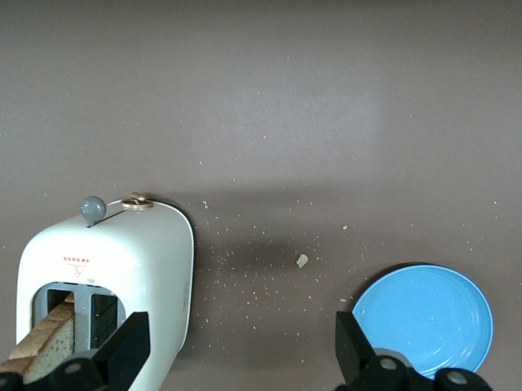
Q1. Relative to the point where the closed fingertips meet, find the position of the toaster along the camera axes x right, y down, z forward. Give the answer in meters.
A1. [-0.117, -0.010, 0.121]

